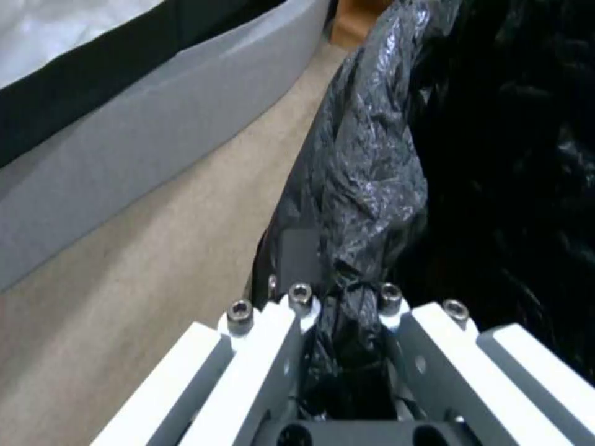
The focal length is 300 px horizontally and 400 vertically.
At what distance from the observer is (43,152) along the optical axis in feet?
1.339

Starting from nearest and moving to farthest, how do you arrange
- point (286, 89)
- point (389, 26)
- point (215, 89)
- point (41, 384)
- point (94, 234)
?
point (389, 26) → point (41, 384) → point (94, 234) → point (215, 89) → point (286, 89)

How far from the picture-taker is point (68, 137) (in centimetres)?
42.8

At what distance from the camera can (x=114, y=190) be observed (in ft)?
1.765

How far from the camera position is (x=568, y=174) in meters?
0.182

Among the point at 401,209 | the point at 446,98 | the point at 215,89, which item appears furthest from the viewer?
the point at 215,89

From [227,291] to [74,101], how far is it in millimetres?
310

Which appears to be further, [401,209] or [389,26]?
[389,26]

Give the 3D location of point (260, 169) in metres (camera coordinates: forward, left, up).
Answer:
(0.711, 0.086, 0.092)

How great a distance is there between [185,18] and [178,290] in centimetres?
36.1

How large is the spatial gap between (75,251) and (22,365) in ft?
0.489

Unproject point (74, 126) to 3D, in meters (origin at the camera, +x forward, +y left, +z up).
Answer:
(0.429, 0.319, 0.102)

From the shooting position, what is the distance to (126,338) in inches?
18.40

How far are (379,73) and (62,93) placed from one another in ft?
1.416

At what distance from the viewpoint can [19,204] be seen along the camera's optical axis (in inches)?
16.34

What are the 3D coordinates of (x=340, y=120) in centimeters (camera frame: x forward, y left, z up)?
(12.4, -1.8, 3.1)

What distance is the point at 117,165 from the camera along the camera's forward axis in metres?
0.518

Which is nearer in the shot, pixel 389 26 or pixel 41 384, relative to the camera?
pixel 389 26

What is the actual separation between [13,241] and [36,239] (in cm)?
2.9

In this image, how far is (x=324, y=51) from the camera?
1060 mm

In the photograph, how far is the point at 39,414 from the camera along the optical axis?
398mm

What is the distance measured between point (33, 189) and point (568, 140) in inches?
22.99
